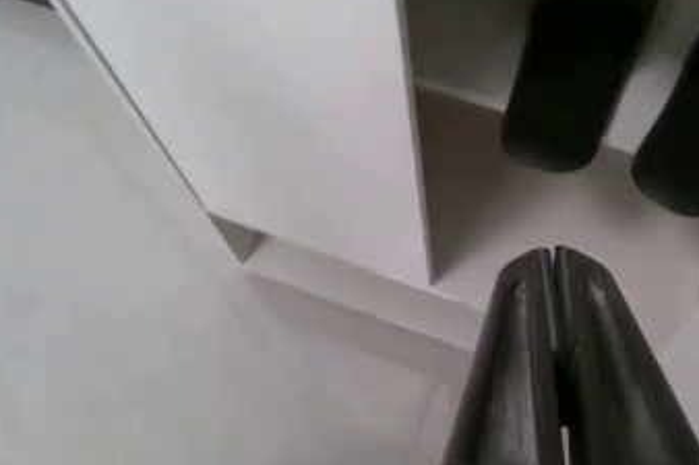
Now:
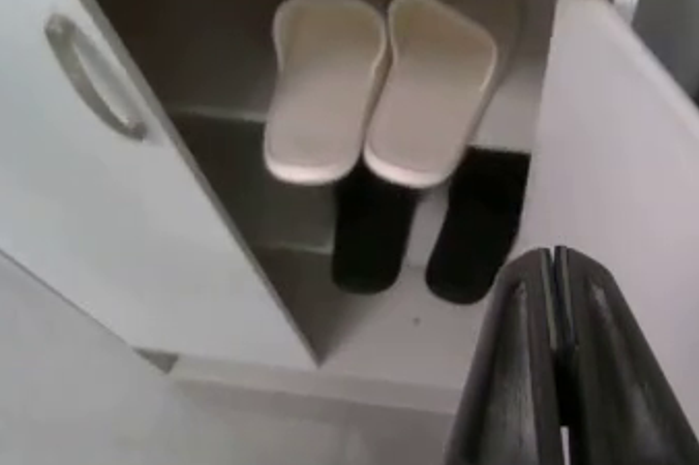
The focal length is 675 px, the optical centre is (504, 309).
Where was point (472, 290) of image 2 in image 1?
[698, 198]
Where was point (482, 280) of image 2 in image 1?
out of view
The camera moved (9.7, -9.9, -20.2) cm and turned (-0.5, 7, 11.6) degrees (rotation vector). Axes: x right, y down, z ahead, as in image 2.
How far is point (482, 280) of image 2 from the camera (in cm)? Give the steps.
Same point in image 1: out of view, so can't triangulate
Estimated depth ~ 75.6 cm
